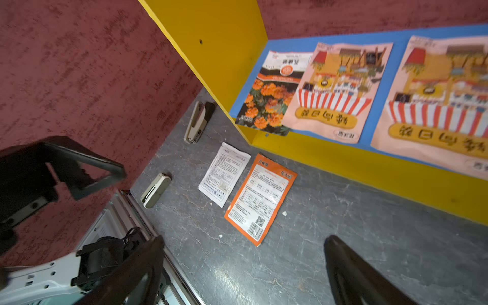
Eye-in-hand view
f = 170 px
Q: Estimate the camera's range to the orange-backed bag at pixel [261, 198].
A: approximately 39.7 centimetres
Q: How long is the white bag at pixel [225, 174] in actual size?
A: approximately 14.5 centimetres
